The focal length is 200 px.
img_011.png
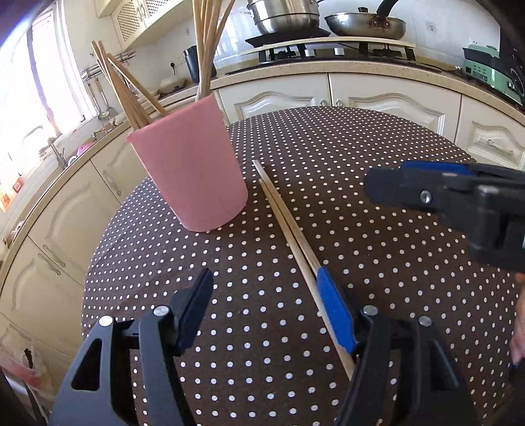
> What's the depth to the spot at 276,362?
Close to 0.098 meters.
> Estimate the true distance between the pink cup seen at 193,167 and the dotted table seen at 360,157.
~0.186 meters
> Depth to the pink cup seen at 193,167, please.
0.145 meters or so.
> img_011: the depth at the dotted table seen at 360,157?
Roughly 0.213 meters.
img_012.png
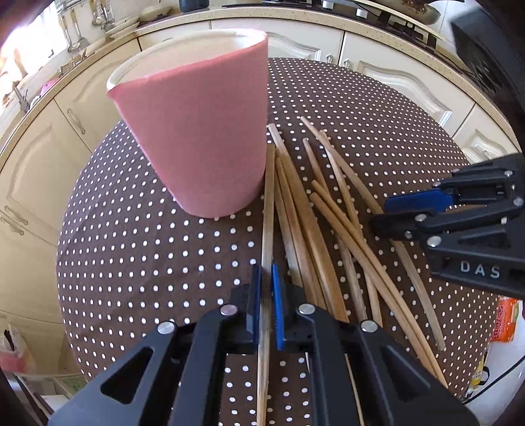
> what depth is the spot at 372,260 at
It's roughly 0.126 meters from the lens.
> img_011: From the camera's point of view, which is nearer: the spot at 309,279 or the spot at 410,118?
The spot at 309,279, it seems.
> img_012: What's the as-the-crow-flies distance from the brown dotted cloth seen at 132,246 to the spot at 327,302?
approx 0.153 meters
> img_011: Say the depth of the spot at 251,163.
About 0.255 meters.
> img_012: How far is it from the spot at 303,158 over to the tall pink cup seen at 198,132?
I'd say 0.115 meters.
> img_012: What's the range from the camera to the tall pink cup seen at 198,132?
Around 0.076 meters.
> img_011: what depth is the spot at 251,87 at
The spot at 251,87 sits about 0.578 meters away.
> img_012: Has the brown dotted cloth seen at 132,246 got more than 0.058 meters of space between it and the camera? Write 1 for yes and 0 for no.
1
